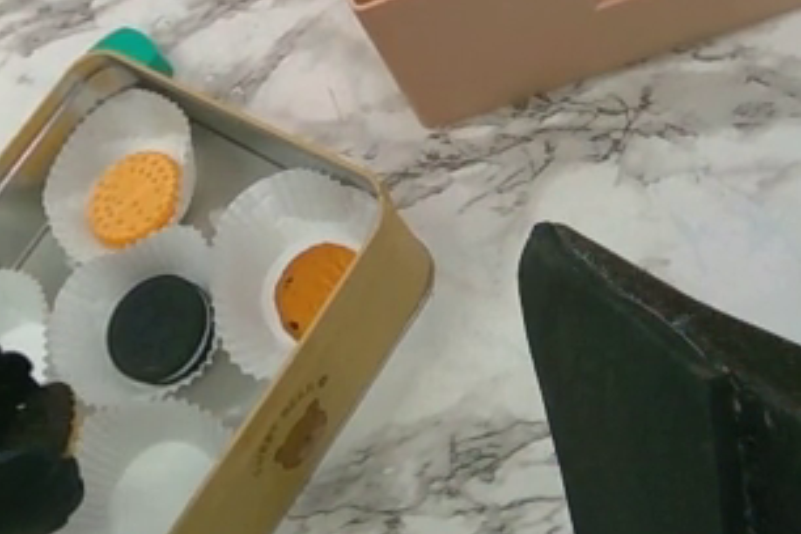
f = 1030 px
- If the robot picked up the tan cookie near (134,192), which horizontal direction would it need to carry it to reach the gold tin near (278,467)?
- Right.
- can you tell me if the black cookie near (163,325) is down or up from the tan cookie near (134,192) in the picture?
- Down.
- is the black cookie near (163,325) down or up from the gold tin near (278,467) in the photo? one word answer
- Up.
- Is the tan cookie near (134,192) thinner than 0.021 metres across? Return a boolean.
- False
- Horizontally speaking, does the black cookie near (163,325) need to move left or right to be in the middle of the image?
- Right.
